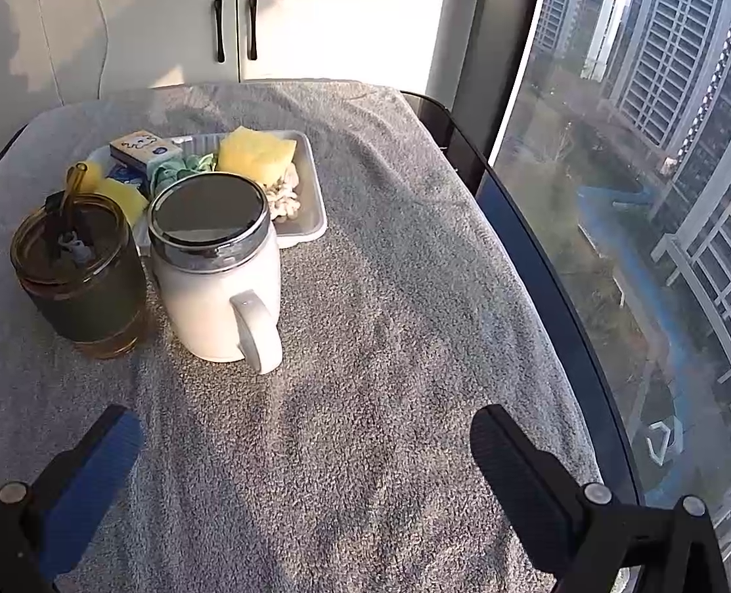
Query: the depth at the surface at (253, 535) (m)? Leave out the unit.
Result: 0.216
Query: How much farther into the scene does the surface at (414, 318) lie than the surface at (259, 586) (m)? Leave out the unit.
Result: 0.149
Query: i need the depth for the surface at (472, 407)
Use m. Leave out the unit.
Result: 0.298
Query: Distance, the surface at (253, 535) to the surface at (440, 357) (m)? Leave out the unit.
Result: 0.196
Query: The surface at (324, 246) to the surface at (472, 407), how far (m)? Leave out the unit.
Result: 0.199
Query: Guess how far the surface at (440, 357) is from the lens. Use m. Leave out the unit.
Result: 0.324
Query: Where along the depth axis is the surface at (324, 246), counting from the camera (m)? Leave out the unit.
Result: 0.379
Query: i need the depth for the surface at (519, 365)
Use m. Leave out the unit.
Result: 0.330
